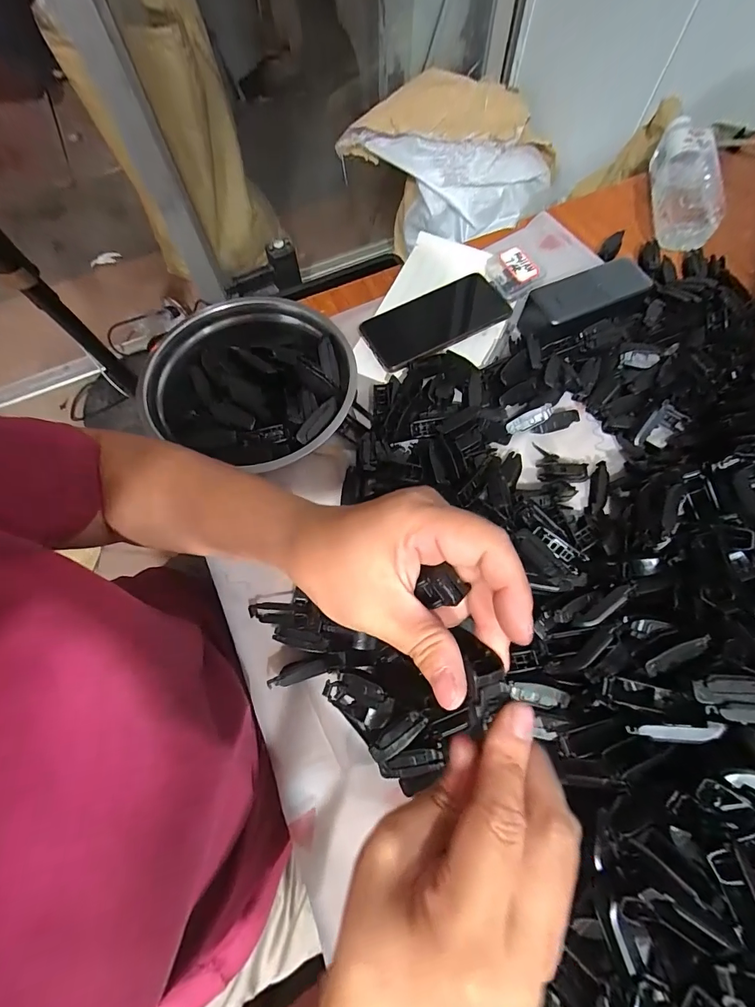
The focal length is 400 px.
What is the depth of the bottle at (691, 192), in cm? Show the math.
Endpoints: (681, 115), (692, 250)
Real size: about 17.1 cm
Size in the image = sqrt((692 - 681)^2 + (250 - 115)^2) = 135 px
Depth = focal length * real size / size in the image = 400 * 17.1 / 135 = 50.7 cm
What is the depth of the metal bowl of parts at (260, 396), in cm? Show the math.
Endpoints: (139, 385), (357, 385)
Real size: about 22.4 cm
Size in the image = 357 - 139 = 218 px
Depth = focal length * real size / size in the image = 400 * 22.4 / 218 = 41.1 cm
